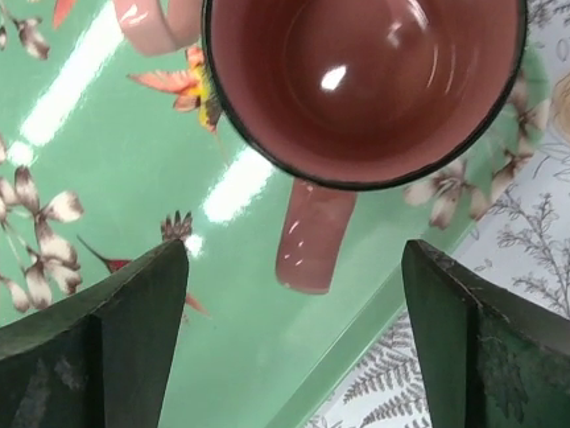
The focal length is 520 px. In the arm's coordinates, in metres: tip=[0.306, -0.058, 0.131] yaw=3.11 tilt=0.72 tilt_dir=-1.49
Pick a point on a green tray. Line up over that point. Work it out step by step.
Green tray: at (123, 163)
Going straight down, the gripper lands at: (296, 241)
Gap right in the picture: about -0.104 m
Gap up in the picture: about 0.015 m
Picture right, in the arm's axes = (cos(yaw), sin(yaw)) = (cos(3.11), sin(3.11)) = (-1.000, 0.032)
Picture up, in the arm's axes = (-sin(yaw), cos(yaw)) = (-0.032, -1.000)
Move = gap right * picture right + gap up * picture up = -0.104 * (-1.000, 0.032) + 0.015 * (-0.032, -1.000) = (0.104, -0.018) m
Goal = tip + move = (0.306, -0.058) + (0.104, -0.018) = (0.410, -0.076) m
Distance to move = sqrt(0.104^2 + (-0.018)^2) = 0.106 m
Lined up already (within 0.02 m)? 0.106 >= 0.02, so no
